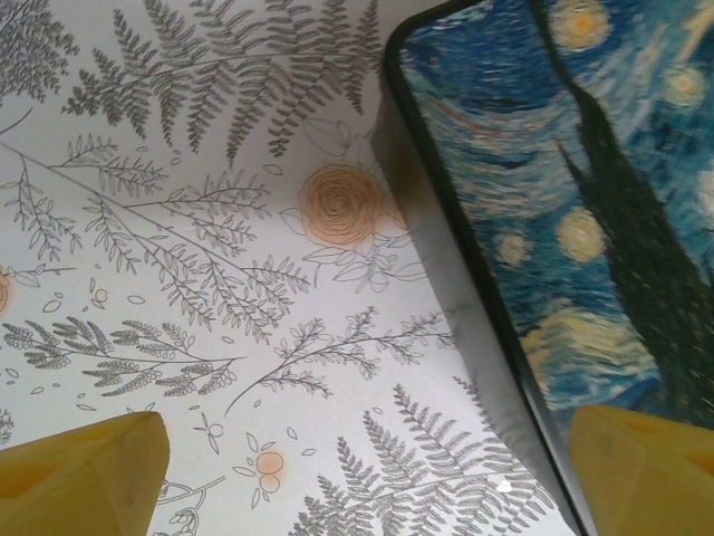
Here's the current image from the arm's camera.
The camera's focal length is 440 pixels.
Of the point at [29, 289] and the point at [544, 238], the one sitting further away is the point at [29, 289].
Seen from the camera, the point at [474, 56] lies at a depth of 12.6cm.
The camera sees the point at [47, 176] at a depth of 20.4cm.
From the viewpoint of this photo, the point at [345, 275] is 21.1cm away.
The distance from the camera to the point at [482, 469] comes out to 21.4cm.
The picture puts the point at [309, 334] at a depth of 21.0cm.
